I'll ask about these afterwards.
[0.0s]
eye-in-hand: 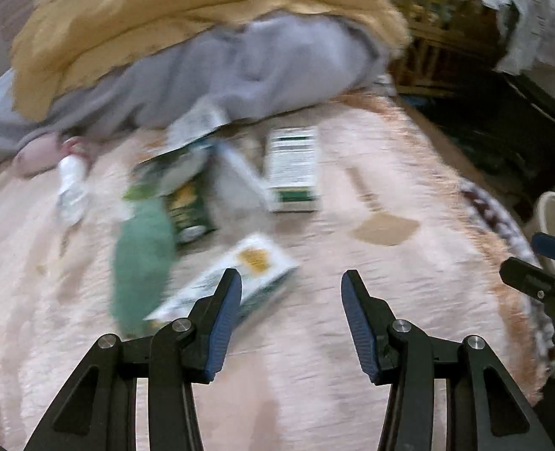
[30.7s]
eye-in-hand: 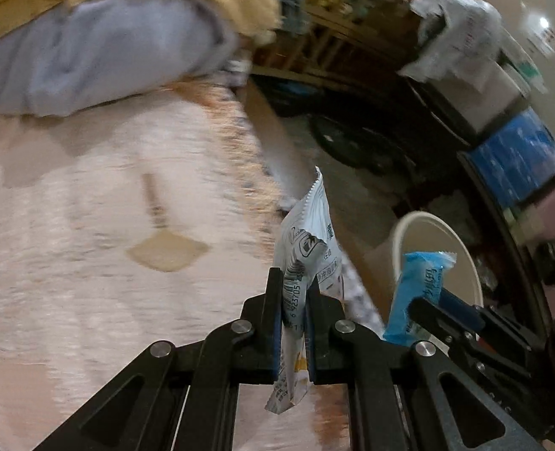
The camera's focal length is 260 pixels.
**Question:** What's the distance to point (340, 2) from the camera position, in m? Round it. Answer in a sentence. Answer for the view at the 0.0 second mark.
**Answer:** I'd say 0.25 m.

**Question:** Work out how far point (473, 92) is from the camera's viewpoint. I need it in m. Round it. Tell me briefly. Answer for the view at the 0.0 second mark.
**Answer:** 0.95 m, roughly.

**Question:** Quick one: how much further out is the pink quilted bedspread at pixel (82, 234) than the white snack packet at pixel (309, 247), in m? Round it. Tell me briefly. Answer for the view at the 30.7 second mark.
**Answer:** Roughly 0.10 m.

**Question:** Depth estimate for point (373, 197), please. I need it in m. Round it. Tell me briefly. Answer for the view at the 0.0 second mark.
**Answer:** Approximately 0.26 m.

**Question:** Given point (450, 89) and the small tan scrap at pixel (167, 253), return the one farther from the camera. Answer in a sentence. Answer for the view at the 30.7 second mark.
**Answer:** Point (450, 89) is further away.

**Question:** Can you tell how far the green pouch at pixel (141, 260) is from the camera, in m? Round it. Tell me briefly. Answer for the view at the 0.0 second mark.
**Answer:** Approximately 0.20 m.

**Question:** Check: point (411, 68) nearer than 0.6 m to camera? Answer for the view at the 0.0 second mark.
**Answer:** no

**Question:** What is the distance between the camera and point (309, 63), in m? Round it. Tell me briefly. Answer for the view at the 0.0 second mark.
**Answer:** Roughly 0.26 m from the viewpoint.

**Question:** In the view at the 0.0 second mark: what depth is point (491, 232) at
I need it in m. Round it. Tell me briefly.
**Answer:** 0.22 m.

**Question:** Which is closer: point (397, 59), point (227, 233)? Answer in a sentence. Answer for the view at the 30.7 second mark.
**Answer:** Pretty sure it's point (227, 233).

